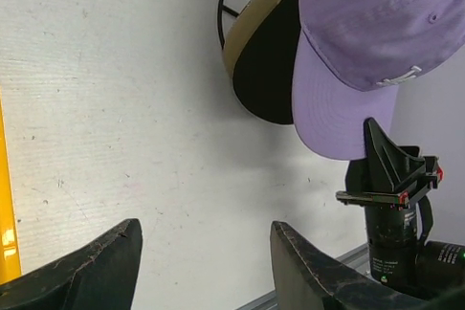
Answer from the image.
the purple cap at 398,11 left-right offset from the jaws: 0.14 metres right
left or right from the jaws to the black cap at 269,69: right
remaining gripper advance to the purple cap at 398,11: 0.20 metres
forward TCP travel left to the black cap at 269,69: 0.26 metres
